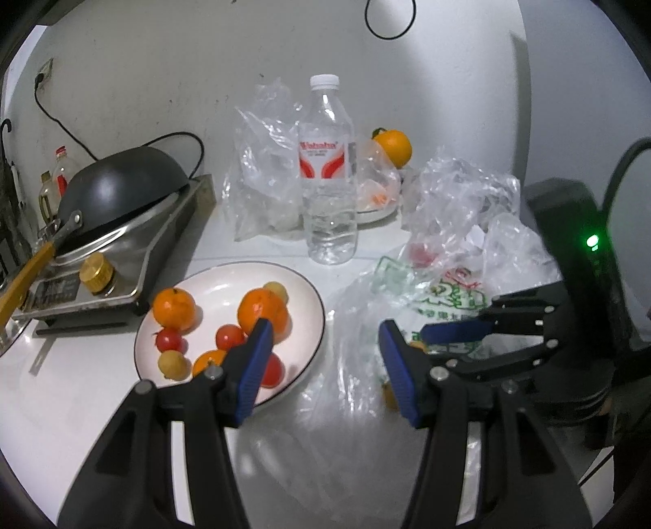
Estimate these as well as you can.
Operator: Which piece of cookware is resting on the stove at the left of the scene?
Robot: A dark wok is resting on the stove.
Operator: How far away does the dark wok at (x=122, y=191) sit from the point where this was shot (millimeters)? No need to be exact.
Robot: 275 mm.
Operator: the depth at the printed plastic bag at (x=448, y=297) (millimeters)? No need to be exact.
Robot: 246 mm.
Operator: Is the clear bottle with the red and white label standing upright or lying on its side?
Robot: The clear bottle is standing upright.
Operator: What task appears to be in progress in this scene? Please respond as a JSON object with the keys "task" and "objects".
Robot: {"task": "moving produce between a plate and a plastic bag", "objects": ["oranges", "tomatoes", "small yellow-green fruits"]}
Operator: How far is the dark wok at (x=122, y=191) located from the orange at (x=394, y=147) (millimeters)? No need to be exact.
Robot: 516 mm.
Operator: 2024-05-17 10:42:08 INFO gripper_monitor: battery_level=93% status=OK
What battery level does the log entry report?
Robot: 93%
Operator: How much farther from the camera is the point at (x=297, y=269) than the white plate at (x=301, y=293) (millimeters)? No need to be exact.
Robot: 79 mm.
